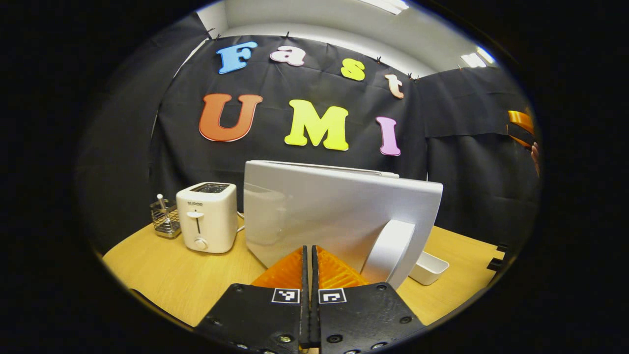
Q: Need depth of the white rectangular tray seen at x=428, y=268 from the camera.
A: around 20.9cm
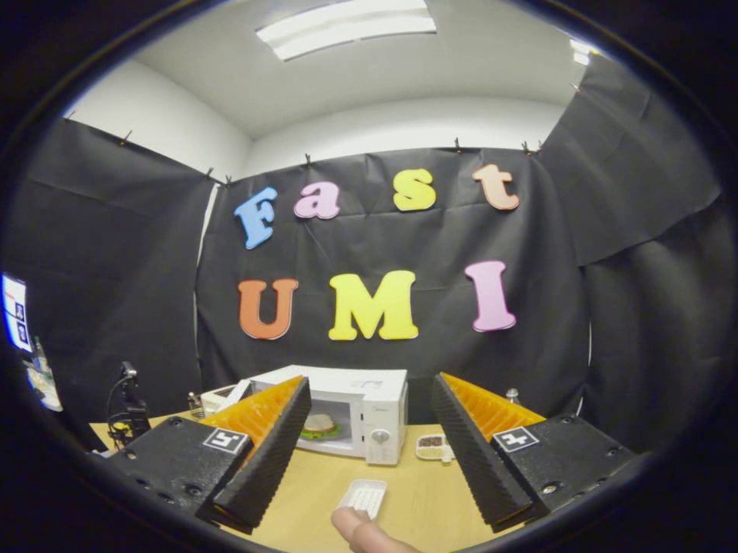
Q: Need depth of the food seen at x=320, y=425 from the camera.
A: around 56.4cm
